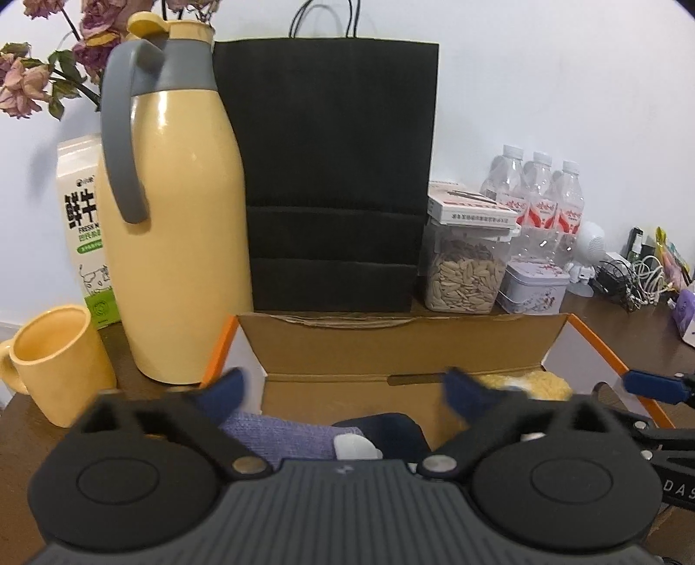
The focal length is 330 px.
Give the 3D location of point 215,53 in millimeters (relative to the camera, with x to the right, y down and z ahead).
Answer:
(-143, -260, 264)

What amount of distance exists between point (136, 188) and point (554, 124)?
58.3cm

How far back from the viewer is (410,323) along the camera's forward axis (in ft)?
0.86

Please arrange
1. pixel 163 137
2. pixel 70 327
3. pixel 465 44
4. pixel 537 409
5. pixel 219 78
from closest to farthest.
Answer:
pixel 537 409 → pixel 163 137 → pixel 70 327 → pixel 219 78 → pixel 465 44

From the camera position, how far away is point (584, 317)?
1.351ft

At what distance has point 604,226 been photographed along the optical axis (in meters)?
0.50

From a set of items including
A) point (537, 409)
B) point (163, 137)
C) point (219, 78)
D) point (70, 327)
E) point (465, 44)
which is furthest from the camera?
point (465, 44)

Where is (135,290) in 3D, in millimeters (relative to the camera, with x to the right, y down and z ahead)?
(-165, 0, 218)

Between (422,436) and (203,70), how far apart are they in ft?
1.06

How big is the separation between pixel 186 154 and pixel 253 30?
11.67 inches

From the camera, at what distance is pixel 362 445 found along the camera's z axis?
0.17 metres

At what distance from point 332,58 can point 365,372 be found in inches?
12.64

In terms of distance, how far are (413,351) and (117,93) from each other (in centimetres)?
29.5

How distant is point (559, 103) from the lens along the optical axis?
390 mm

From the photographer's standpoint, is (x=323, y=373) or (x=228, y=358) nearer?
(x=228, y=358)

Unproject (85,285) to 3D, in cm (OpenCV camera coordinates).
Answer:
(-30.6, -0.5, 29.2)

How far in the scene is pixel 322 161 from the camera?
33.0 cm

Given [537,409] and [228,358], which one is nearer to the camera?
[537,409]

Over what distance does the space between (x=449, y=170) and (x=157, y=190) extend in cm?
40.4

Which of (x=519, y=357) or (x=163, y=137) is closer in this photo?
(x=163, y=137)

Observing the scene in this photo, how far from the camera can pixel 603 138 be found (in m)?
0.41

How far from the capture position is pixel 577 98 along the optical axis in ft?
1.25

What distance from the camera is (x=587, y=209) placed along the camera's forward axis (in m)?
0.48
